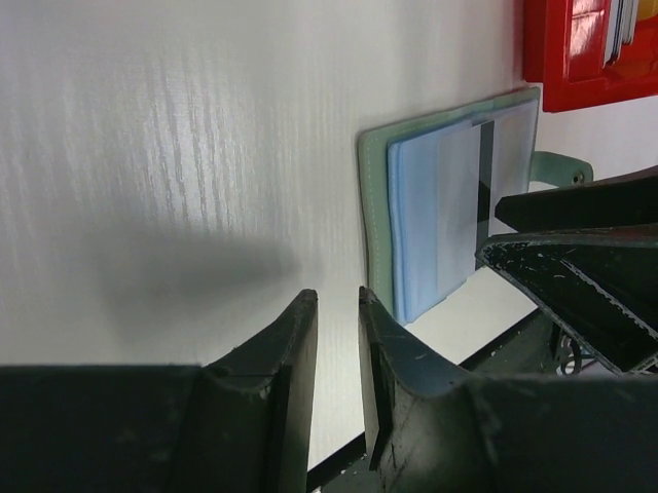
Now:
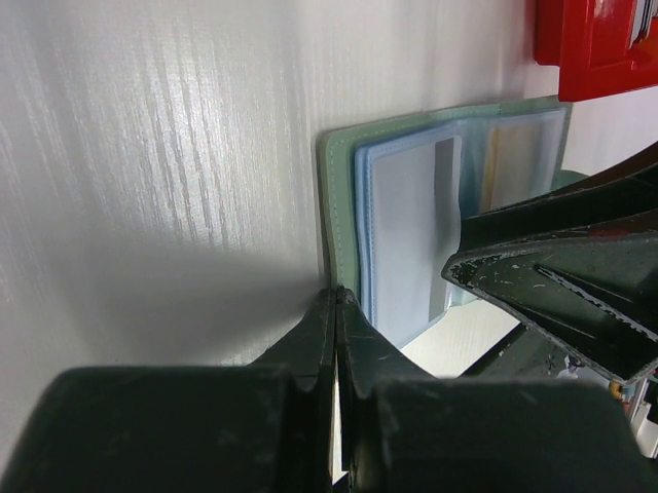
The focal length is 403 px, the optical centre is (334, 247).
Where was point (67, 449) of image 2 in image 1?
on the gripper
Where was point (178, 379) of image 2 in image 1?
on the gripper
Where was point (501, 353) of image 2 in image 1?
[493, 353]
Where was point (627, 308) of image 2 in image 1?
moved
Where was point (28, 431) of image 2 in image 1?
on the gripper
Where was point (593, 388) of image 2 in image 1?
on the gripper
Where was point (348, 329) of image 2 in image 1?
on the gripper
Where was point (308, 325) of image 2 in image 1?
on the gripper
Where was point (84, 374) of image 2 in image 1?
on the gripper
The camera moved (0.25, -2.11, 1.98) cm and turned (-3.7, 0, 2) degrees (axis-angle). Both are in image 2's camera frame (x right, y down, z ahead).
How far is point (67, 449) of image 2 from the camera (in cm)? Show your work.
In image 1: it moves with the camera, so can't triangulate
Depth ~ 3.0 cm
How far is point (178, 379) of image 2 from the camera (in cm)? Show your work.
In image 1: it moves with the camera, so can't triangulate
Depth ~ 3.4 cm
